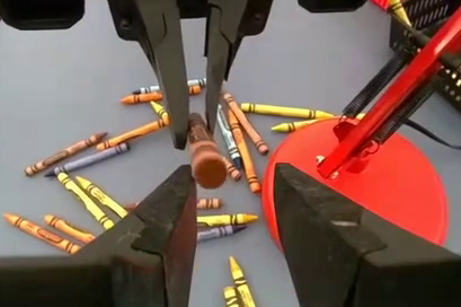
If this photo were mirrored left-to-right, would the blue-grey crayon @ (82, 163) appear on the right or left of the grey crayon @ (230, 143)?
right
To push the blue-grey crayon @ (82, 163) away from the grey crayon @ (230, 143), which side of the blue-grey crayon @ (82, 163) does my hand go on, right or left, from the camera's view?
right
